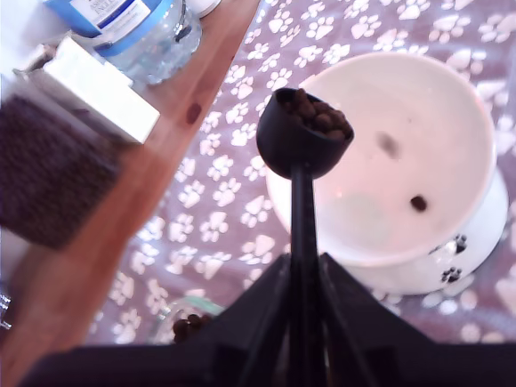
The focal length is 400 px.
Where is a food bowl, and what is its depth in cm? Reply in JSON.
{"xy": [419, 253], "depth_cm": 20.3}
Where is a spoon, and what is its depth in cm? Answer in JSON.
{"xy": [302, 150], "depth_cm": 18.3}
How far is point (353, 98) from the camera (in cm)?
26.1
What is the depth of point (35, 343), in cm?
44.3
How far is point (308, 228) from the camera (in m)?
0.144
